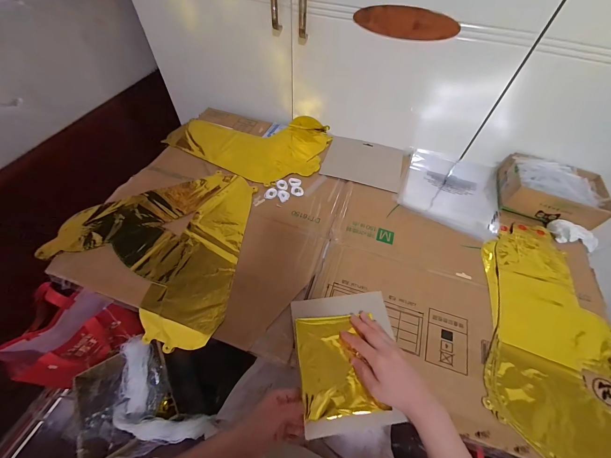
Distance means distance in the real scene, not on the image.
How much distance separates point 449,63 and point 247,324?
67.9 cm

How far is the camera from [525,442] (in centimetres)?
37.4

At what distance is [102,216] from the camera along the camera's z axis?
0.566 m

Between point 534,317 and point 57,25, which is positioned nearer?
point 534,317

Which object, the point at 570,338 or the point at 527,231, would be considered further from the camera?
the point at 527,231

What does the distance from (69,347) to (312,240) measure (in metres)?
0.840

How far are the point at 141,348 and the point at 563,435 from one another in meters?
1.001

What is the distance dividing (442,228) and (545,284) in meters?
0.205

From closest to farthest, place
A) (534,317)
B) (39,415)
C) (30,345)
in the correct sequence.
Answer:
(534,317)
(30,345)
(39,415)

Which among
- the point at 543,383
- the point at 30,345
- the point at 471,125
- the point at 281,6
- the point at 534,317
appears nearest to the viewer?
the point at 543,383

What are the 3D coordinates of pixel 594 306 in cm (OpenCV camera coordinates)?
(53.4, 14.3, 49.3)

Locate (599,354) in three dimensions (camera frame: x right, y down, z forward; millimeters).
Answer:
(486, 209, 441)

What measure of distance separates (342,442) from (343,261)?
316mm

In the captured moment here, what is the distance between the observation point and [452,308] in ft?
1.566

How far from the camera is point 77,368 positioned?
0.859 meters

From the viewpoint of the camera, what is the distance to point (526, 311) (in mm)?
499

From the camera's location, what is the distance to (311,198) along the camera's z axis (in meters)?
0.607

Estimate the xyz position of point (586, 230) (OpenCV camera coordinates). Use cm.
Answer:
(60.1, 0.3, 57.0)

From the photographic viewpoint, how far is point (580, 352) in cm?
44.5

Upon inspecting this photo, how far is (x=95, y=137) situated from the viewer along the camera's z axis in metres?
0.890

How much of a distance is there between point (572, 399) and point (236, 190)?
0.690 metres

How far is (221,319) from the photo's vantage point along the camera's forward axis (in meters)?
0.453

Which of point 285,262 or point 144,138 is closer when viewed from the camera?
point 285,262
